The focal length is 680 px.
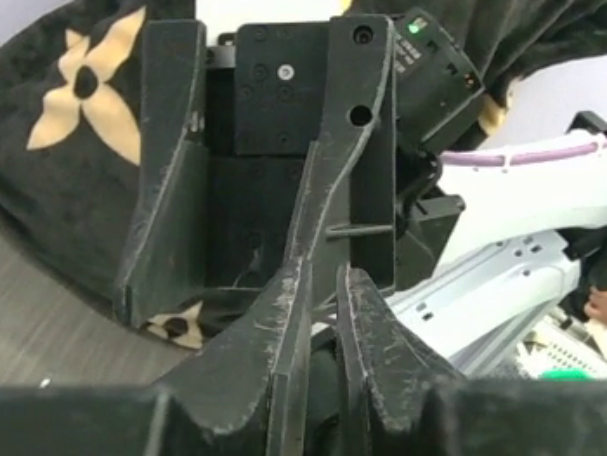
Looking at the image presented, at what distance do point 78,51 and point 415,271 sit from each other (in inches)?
15.53

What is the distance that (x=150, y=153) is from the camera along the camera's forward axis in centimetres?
22.2

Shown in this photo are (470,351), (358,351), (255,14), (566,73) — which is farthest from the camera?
(470,351)

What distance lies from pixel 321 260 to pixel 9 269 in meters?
0.50

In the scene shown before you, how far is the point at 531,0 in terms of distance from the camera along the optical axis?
21.07 inches

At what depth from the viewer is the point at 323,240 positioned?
0.20 meters

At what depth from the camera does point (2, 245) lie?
634 mm

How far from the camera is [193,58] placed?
9.52 inches

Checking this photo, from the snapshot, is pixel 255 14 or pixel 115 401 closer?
pixel 115 401

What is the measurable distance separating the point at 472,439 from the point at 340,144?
0.18 m

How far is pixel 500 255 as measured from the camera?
52.2cm

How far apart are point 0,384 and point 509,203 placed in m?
0.39

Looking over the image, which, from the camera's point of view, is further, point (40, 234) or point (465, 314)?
point (40, 234)

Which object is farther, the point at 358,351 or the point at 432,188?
the point at 432,188

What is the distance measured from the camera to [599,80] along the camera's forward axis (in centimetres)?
70.0

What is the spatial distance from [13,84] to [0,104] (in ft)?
0.07

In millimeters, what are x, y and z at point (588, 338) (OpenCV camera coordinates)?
(547, 212, 1288)

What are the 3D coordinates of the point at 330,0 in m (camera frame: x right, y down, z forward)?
(0.011, -0.093, 0.273)

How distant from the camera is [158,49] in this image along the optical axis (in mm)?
245

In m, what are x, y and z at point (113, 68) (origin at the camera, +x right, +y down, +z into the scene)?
(-0.159, -0.135, 0.572)

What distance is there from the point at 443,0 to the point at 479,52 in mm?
58

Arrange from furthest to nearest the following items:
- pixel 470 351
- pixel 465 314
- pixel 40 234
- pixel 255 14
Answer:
pixel 470 351 > pixel 40 234 > pixel 465 314 > pixel 255 14

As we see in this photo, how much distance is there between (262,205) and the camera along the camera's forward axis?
0.835 feet
